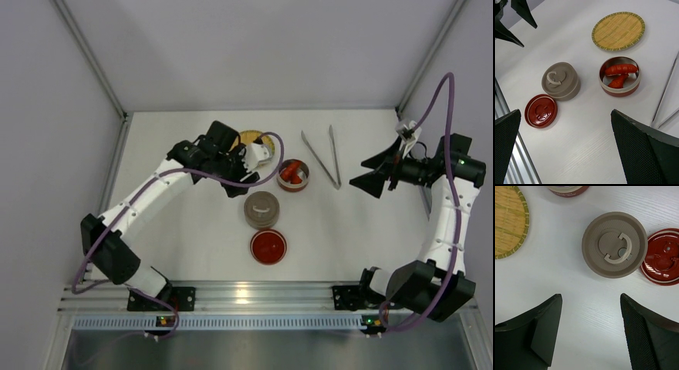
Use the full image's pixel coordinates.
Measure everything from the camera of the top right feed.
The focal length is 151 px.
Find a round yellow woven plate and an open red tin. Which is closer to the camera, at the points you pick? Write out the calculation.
Round yellow woven plate: pixel (618, 30), depth ≈ 53.6 cm
Open red tin: pixel (620, 75), depth ≈ 43.9 cm
Depths: 43.9 < 53.6
Answer: open red tin
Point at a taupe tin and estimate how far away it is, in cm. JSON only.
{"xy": [560, 81], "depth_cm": 45.6}
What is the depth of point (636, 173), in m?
0.097
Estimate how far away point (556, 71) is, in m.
0.486
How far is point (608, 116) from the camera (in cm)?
42.7
